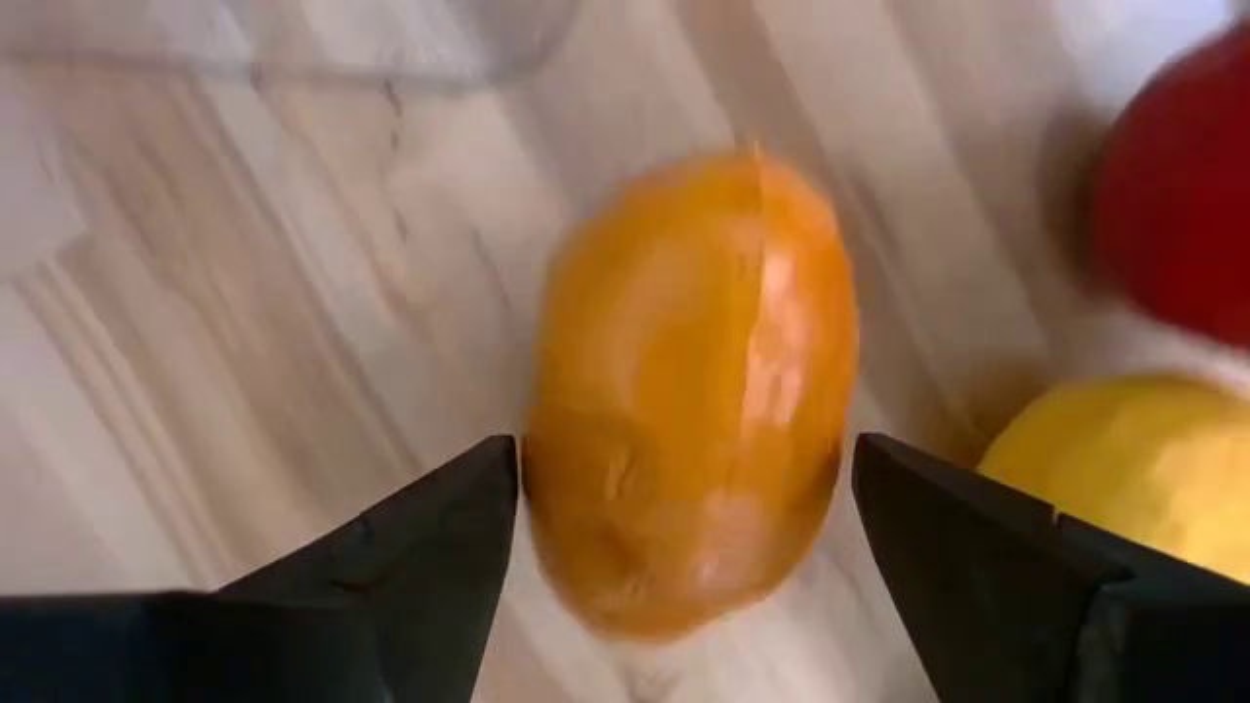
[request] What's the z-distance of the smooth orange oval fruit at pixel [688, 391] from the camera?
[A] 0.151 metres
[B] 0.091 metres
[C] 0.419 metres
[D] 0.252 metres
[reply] [B] 0.091 metres
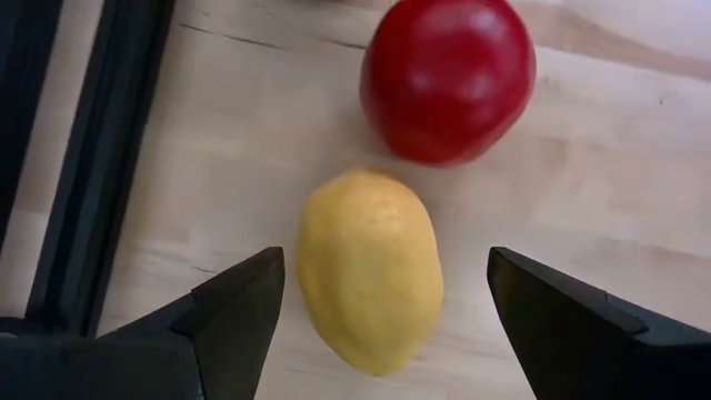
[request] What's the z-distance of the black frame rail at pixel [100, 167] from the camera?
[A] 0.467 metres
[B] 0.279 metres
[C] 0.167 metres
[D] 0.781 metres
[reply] [C] 0.167 metres
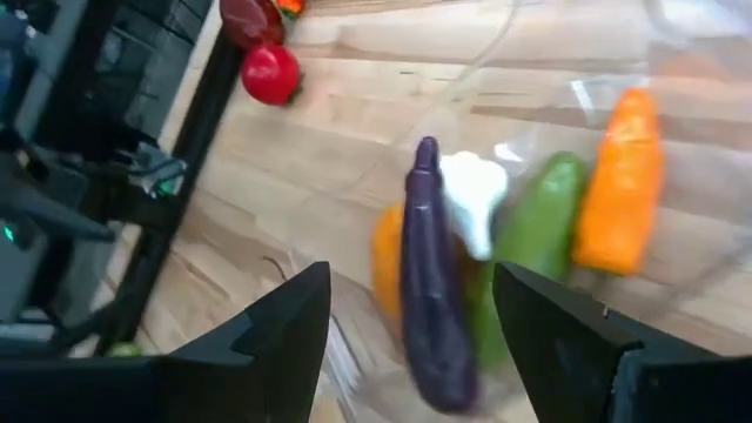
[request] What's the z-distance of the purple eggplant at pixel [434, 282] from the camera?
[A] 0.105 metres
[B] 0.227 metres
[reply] [B] 0.227 metres
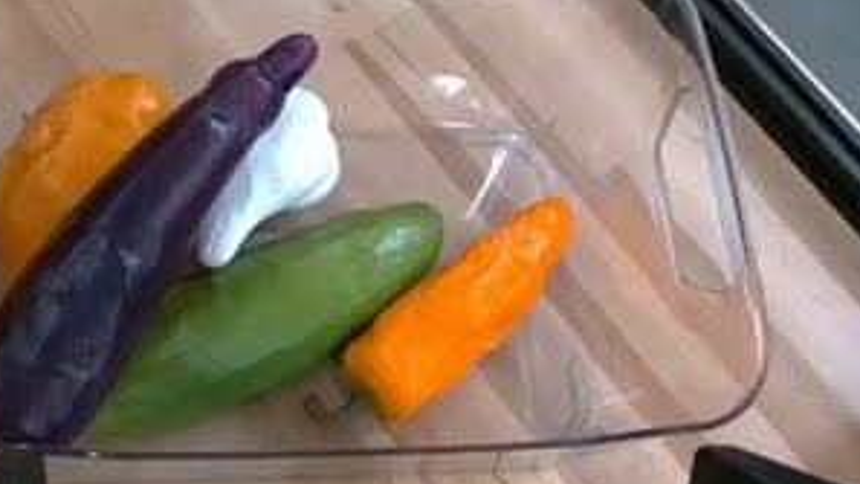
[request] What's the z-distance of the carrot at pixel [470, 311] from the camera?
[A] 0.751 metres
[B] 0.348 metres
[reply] [B] 0.348 metres
